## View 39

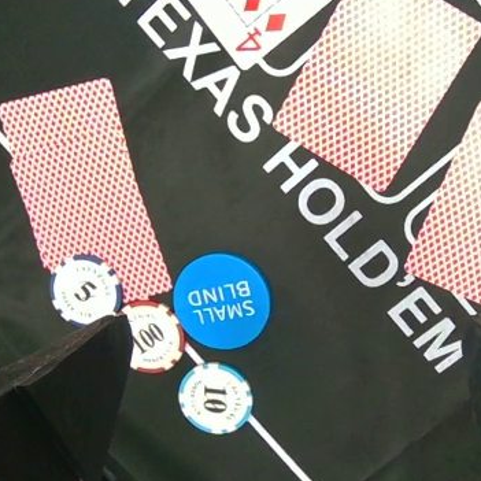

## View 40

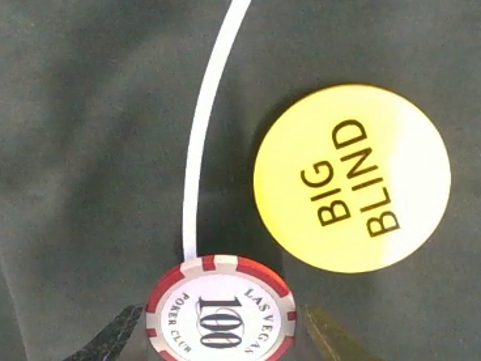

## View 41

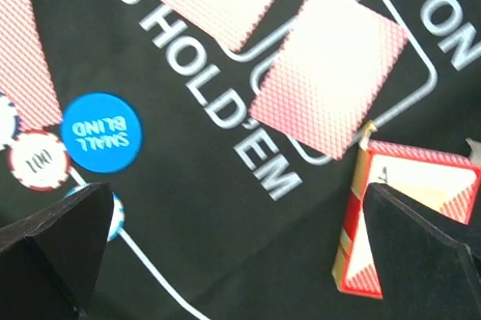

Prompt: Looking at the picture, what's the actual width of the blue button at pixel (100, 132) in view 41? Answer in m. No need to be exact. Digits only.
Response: 0.05

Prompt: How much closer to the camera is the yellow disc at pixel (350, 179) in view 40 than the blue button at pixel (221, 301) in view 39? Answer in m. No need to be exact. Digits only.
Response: 0.15

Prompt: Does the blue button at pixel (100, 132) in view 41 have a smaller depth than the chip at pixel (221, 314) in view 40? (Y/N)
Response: N

